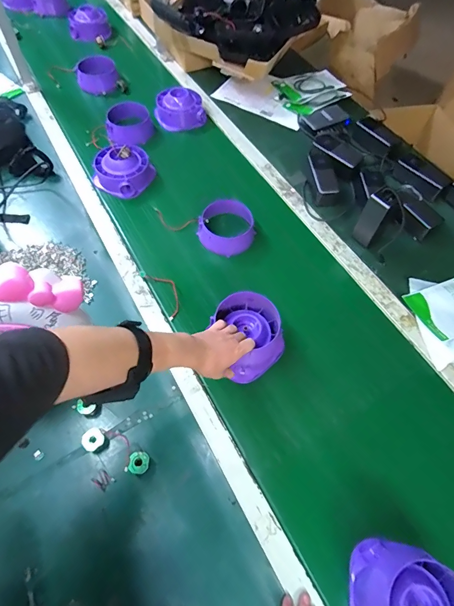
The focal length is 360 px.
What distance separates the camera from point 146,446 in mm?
587

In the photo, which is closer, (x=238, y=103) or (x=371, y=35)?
(x=238, y=103)

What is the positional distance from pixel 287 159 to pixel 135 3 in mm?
892

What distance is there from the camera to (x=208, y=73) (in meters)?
1.138

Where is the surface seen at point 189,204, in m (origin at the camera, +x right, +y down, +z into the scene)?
(-0.098, -0.256, 0.933)

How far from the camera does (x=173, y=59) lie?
115.1 cm

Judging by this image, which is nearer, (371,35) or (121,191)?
(121,191)

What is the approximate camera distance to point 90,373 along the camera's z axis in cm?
36.6

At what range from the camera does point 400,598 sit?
44.7 cm

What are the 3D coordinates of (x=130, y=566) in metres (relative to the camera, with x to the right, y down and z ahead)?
(-0.136, 0.370, 0.502)

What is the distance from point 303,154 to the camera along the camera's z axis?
3.140ft

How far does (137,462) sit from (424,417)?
523 millimetres

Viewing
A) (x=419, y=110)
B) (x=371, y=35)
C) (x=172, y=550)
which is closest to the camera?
(x=172, y=550)

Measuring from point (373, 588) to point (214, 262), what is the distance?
0.605 metres

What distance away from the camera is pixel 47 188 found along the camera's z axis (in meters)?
0.861

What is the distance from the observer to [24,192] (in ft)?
2.795

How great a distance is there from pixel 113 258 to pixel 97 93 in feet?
2.012

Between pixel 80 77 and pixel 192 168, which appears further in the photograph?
pixel 80 77

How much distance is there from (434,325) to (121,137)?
2.912ft

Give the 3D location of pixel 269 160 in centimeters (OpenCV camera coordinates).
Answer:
(11.2, -37.6, 94.6)

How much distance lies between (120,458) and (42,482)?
11.6cm

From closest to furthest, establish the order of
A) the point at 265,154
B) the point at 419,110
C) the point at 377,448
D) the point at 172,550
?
the point at 172,550
the point at 377,448
the point at 265,154
the point at 419,110

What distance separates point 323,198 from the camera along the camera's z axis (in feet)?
2.851
